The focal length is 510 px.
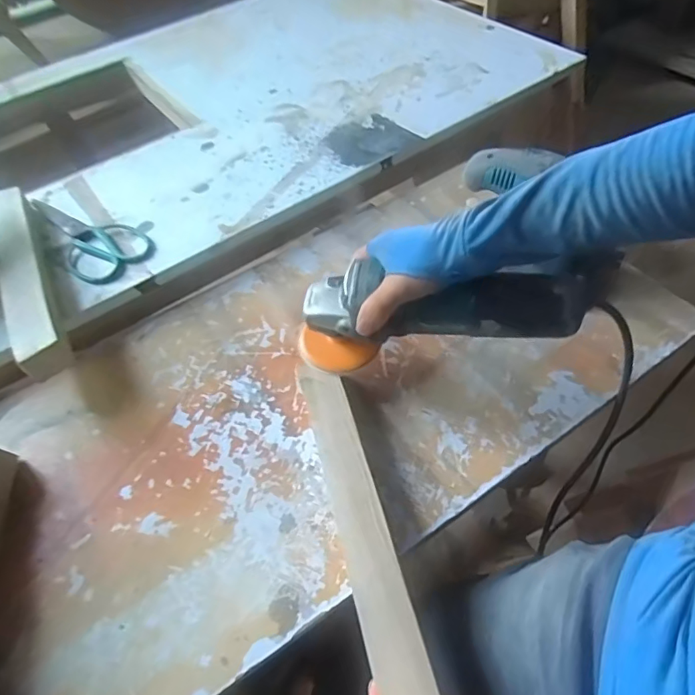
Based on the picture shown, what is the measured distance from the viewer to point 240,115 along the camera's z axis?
2.993ft

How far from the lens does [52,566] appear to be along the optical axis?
503 millimetres

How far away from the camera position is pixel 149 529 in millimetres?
514

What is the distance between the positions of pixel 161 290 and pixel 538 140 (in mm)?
1457

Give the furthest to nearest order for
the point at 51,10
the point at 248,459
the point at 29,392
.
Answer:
the point at 51,10 > the point at 29,392 > the point at 248,459

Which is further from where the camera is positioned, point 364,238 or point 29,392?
point 364,238

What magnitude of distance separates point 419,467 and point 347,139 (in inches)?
22.23

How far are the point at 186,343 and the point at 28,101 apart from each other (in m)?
0.795

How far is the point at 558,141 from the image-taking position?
1.679 m

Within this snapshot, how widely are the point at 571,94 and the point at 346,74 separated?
962 mm

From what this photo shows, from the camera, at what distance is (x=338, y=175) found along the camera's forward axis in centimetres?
77.3

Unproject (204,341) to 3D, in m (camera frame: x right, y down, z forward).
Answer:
(-0.180, -0.007, 0.656)

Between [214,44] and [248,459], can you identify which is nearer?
[248,459]

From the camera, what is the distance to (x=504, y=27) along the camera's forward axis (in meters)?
1.027

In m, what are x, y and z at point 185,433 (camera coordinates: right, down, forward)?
(-0.179, 0.096, 0.576)

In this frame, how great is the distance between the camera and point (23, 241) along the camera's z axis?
68.3cm

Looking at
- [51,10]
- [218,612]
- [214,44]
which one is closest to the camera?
[218,612]

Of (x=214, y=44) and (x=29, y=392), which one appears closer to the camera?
(x=29, y=392)

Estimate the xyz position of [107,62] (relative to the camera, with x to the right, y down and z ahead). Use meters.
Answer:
(-0.494, -0.590, 1.083)

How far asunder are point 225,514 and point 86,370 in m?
0.273

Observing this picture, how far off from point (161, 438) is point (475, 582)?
0.367 meters

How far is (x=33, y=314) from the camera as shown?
0.593m

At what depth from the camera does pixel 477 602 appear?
47.1 cm
